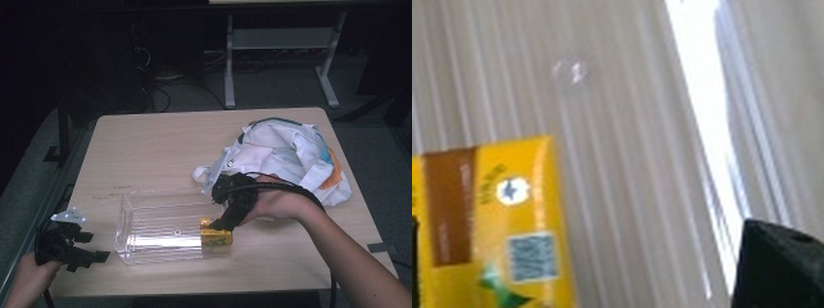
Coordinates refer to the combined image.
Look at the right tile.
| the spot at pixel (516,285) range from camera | 11.7 centimeters. |
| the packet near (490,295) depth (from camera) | 11.6 centimeters. |
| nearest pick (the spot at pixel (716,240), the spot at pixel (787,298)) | The spot at pixel (787,298). |
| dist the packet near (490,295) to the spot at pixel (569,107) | 13.7 centimeters. |
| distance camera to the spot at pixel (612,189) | 23.7 centimeters. |
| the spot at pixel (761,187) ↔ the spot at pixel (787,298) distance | 16.4 centimeters. |
